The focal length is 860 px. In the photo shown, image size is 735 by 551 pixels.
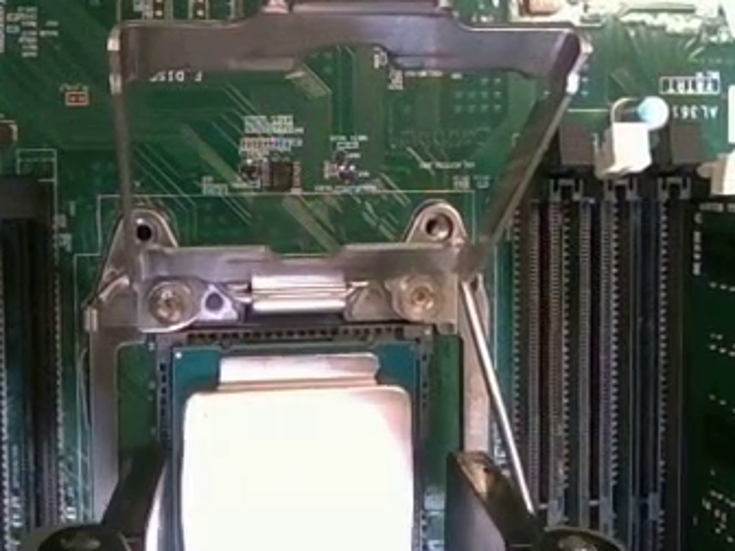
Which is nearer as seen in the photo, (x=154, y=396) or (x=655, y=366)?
(x=154, y=396)

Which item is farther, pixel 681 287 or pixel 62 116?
pixel 681 287

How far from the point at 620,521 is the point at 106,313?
108 mm

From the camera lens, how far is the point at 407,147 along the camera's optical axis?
0.543 feet

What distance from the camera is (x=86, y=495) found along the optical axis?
158mm

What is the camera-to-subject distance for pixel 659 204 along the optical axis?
0.172 m

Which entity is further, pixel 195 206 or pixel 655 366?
pixel 655 366

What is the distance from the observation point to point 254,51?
10.4 centimetres

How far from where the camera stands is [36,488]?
15.5cm

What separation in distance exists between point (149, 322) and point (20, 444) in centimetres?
3.3

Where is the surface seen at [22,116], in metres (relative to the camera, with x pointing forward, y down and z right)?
(0.149, -0.029, -0.063)

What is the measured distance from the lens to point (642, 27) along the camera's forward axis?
0.569ft

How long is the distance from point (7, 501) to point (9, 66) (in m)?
0.080

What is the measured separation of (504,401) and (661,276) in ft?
0.128

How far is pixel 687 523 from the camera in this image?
181 millimetres

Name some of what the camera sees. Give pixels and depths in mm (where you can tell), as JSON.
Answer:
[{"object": "socket", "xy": [423, 366], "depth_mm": 166}, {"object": "motherboard", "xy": [270, 1]}, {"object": "cpu", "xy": [292, 499], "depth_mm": 160}]

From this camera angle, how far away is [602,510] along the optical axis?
0.590 ft

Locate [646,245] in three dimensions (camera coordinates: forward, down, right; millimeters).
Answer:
(174, -6, 53)
